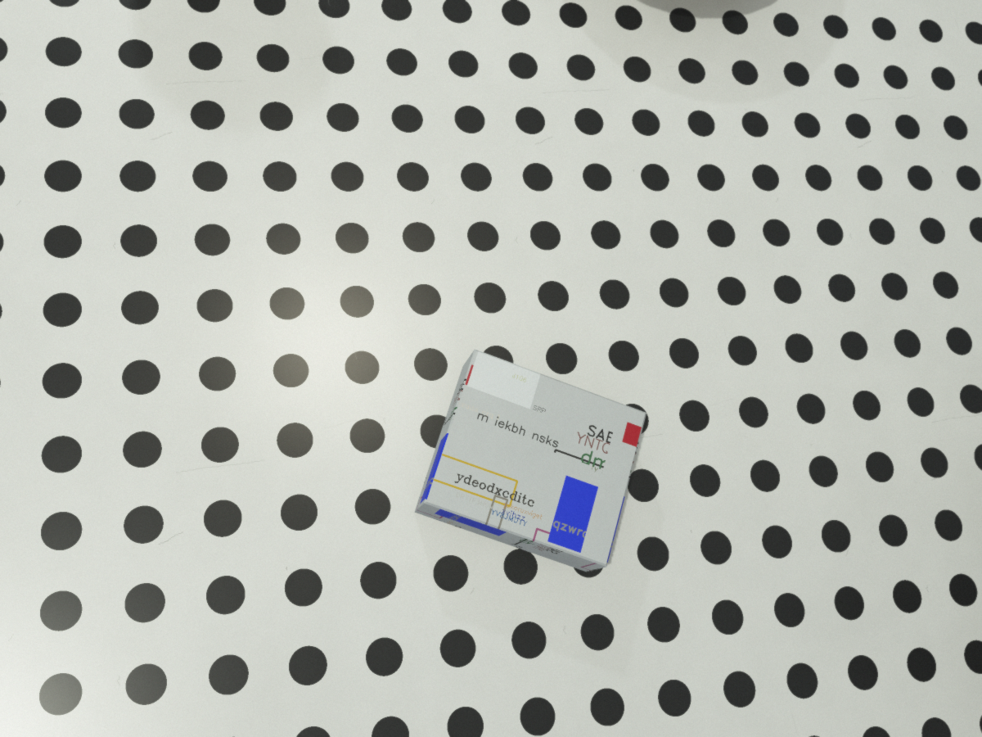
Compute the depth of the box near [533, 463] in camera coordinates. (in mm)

424 mm

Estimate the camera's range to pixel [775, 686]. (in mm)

450 mm

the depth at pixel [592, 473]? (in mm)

429 mm

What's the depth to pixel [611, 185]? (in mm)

504 mm

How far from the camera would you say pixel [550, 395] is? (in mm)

434 mm

